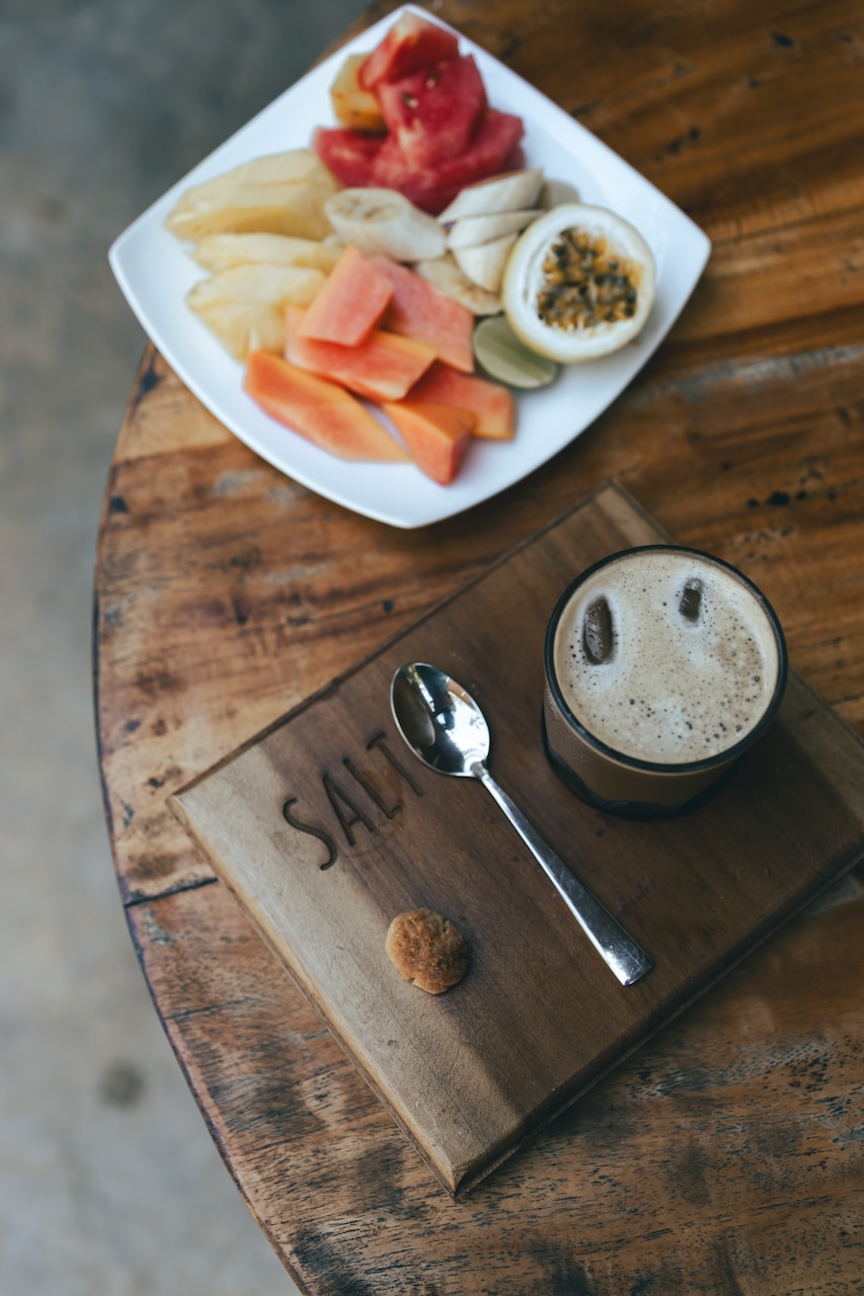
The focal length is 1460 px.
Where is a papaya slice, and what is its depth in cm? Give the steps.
Pixel: (318, 411)
Edge pixels: (246, 366), (402, 462)
Size in the image = √((402 - 246)² + (462 - 366)²) = 183 px
Real size ≈ 7.0 cm
Depth = focal length × real size / size in the image = 1460 × 7.0 / 183 = 55.8 cm
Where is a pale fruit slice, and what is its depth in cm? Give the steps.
Pixel: (255, 211)
Edge pixels: (166, 219), (323, 205)
Size in the image = √((323 - 166)² + (219 - 205)²) = 158 px
Real size ≈ 6.3 cm
Depth = focal length × real size / size in the image = 1460 × 6.3 / 158 = 58.2 cm
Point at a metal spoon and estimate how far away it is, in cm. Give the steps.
Pixel: (466, 757)
Edge pixels: (398, 669), (637, 980)
Size in the image = √((637 - 398)² + (980 - 669)²) = 392 px
Real size ≈ 12.8 cm
Depth = focal length × real size / size in the image = 1460 × 12.8 / 392 = 47.7 cm
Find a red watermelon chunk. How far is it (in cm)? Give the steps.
Pixel: (452, 169)
Edge pixels: (373, 184), (521, 139)
Size in the image = √((521 - 373)² + (184 - 139)²) = 155 px
Real size ≈ 6.2 cm
Depth = focal length × real size / size in the image = 1460 × 6.2 / 155 = 58.4 cm
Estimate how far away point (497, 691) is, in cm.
48.3
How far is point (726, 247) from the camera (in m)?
0.583
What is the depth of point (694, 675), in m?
0.433
